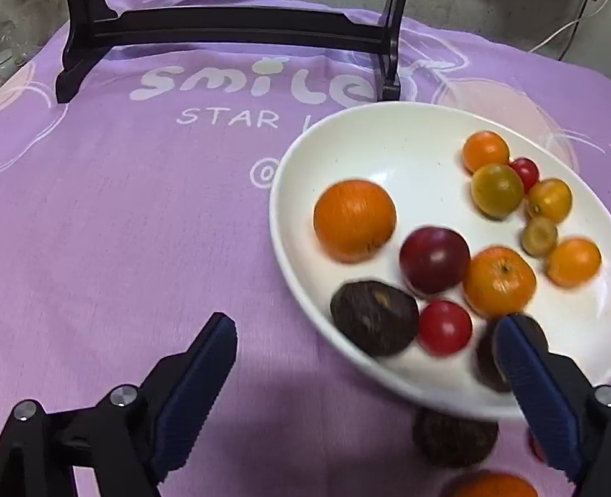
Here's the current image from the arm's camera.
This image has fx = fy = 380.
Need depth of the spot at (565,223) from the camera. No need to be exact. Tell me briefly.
Approximately 25 centimeters.
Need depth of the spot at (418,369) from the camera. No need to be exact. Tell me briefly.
Approximately 18 centimeters.
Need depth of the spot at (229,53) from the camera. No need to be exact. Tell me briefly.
Approximately 37 centimeters.
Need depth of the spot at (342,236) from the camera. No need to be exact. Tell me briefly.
Approximately 20 centimeters.
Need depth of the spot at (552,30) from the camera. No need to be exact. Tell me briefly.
Approximately 80 centimeters.
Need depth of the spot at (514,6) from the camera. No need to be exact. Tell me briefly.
Approximately 78 centimeters.
